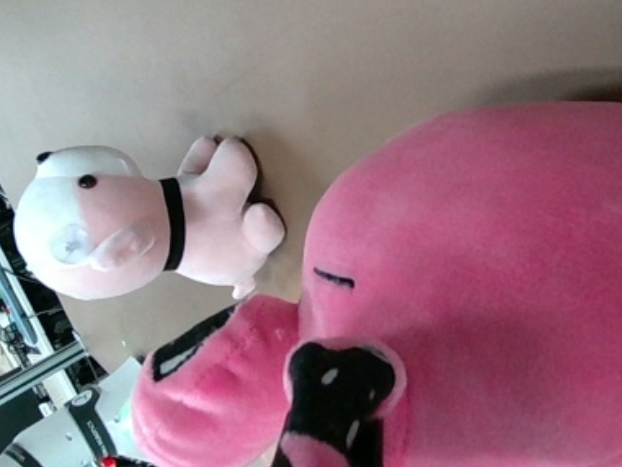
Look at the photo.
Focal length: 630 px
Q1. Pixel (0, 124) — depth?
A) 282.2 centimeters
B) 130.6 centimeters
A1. B

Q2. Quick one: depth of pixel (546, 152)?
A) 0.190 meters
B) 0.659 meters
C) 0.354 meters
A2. A

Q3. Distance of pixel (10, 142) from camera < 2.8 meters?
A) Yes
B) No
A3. A

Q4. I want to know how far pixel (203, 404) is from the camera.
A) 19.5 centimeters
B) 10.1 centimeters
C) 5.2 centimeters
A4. A

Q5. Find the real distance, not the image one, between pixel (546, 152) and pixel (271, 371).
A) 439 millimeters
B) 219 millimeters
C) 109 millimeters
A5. C

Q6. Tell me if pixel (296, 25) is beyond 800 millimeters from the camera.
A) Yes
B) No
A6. B

